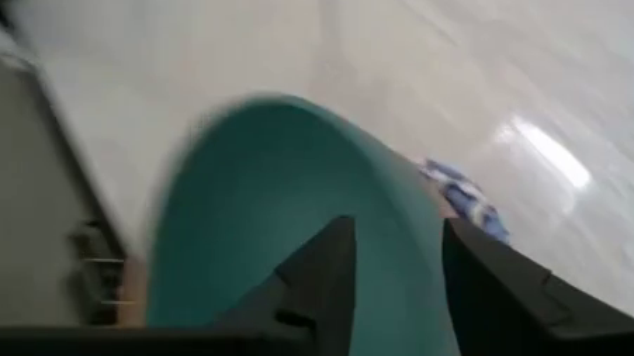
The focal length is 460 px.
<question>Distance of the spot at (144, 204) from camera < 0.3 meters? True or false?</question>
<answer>false</answer>
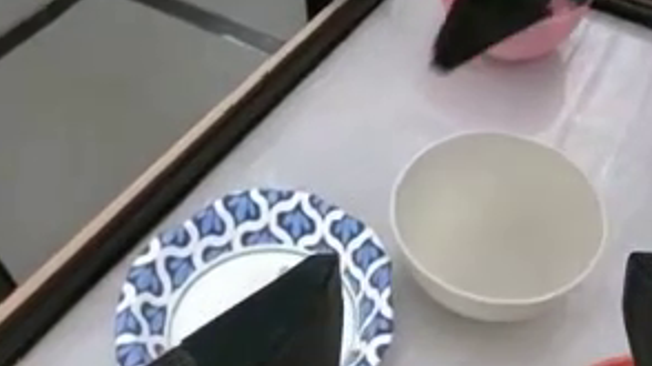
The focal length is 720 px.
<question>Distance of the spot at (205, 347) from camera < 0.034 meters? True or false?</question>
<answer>false</answer>
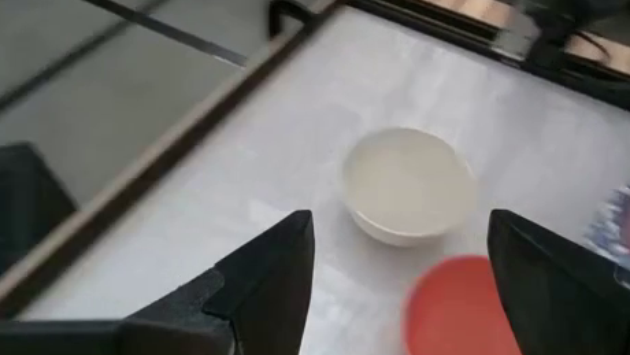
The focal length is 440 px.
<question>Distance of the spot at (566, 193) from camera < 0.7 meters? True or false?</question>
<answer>true</answer>
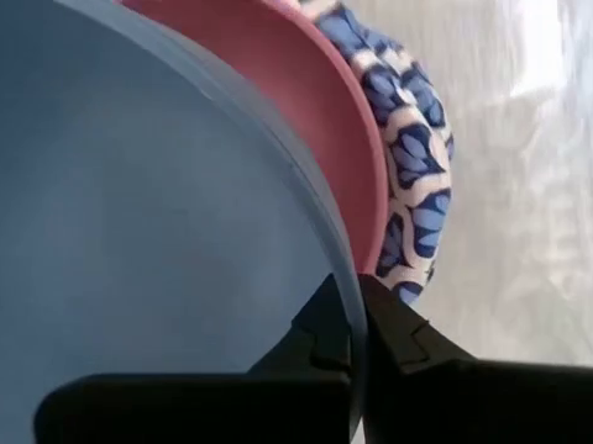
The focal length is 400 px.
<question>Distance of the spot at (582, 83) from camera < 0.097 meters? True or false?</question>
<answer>false</answer>
